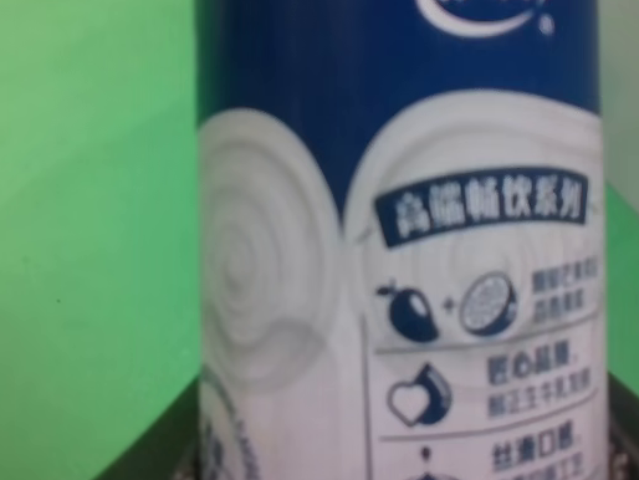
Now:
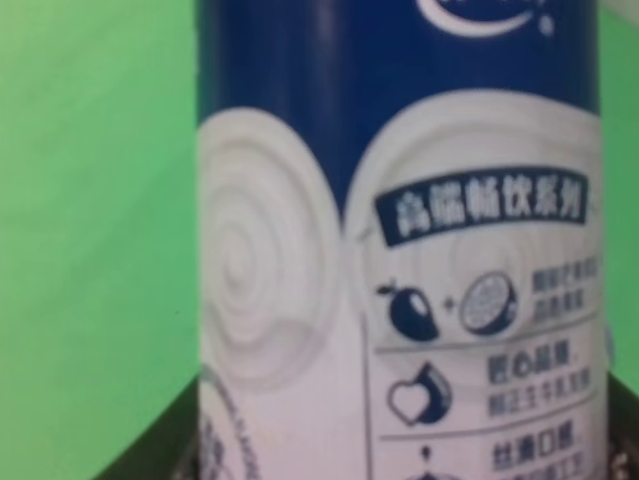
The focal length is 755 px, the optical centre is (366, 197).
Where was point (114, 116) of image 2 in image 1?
[51, 80]
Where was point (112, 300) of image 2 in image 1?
out of view
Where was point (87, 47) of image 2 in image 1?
[41, 5]
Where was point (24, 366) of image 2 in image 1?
out of view
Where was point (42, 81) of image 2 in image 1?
out of view
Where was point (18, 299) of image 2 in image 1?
out of view
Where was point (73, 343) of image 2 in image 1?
out of view
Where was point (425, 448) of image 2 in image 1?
moved
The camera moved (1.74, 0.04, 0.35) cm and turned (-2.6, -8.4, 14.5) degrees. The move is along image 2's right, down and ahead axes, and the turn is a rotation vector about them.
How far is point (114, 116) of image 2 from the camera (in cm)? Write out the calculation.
Match in image 1: (51, 80)
Lens distortion: small
Without the rotation = (51, 80) rotated by (2.6, 8.4, -14.5) degrees = (150, 117)
Disparity in x = 150 - 114 = 36 px
Pixels from centre = 150 - 366 = -216 px
Depth = (focal length × move right - pixels from centre × move ahead) / disparity = (755 × 1.74 - (-216) × 0.35) / 36 = (1313.7 - (-75.6)) / 36 = 1389.3 / 36 = 38.6 cm
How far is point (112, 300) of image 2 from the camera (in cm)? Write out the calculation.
Match in image 1: out of view, so can't triangulate
Depth by eye ≈ 36.3 cm
